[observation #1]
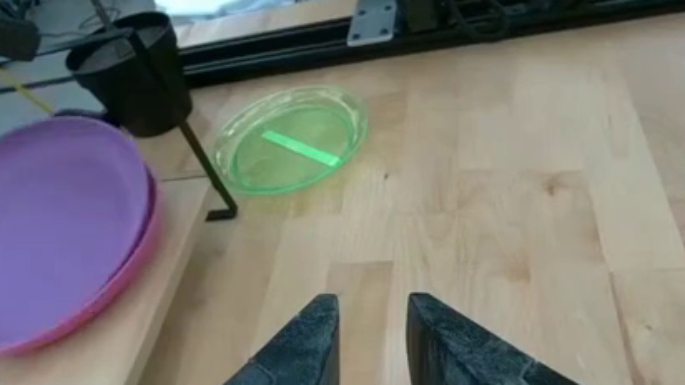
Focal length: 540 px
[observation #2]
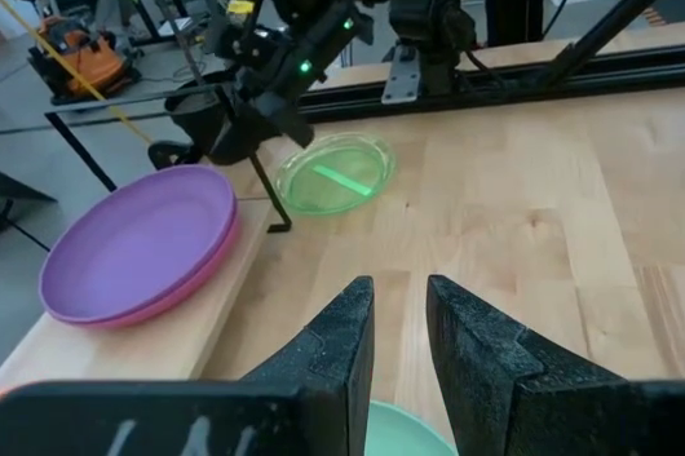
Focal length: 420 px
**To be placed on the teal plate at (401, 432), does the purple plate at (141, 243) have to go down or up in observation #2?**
Down.

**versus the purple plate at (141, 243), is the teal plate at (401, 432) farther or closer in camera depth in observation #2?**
Closer.

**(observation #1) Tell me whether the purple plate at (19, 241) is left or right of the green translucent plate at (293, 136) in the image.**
Left.

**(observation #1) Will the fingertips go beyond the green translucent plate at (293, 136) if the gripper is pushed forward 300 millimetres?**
No.

